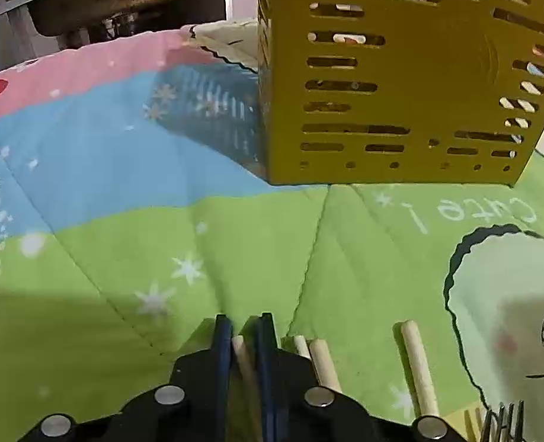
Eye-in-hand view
- Okay, the yellow slotted holder @ (x=408, y=55) versus the metal fork @ (x=503, y=428): which one's closer to the camera?
- the metal fork
- Okay, the cartoon-printed quilt @ (x=66, y=244) versus point (x=108, y=60): which one's closer to the camera?
- the cartoon-printed quilt @ (x=66, y=244)
- Okay, the wooden chopstick @ (x=243, y=363) versus point (x=189, y=181): which one's closer to the camera?
- the wooden chopstick @ (x=243, y=363)
- Okay, point (x=194, y=426) versus point (x=363, y=393): which one's closer to the camera?
- point (x=194, y=426)
- I'm wondering how far the cartoon-printed quilt @ (x=66, y=244) is from the yellow slotted holder @ (x=408, y=55). (Unit: centimeters)
- 16.5 cm
- How far into the scene is point (x=474, y=367), counting from the camera? (Unit: centimeters)
- 11.5 cm
- How far back from the lens is point (x=383, y=339)? (Unit: centimeters)
- 12.4 cm
